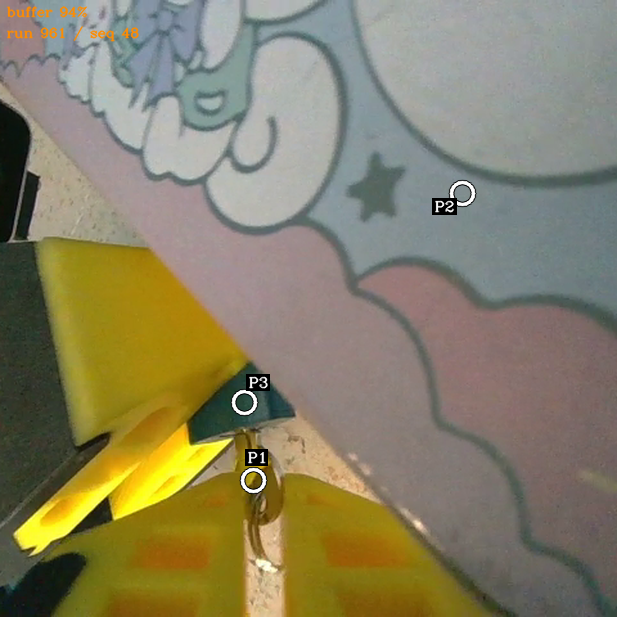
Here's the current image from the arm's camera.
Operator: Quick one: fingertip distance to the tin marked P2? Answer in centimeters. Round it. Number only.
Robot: 7
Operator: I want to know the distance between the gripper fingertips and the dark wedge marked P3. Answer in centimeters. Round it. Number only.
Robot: 2
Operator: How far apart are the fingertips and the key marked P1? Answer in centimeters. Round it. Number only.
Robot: 1
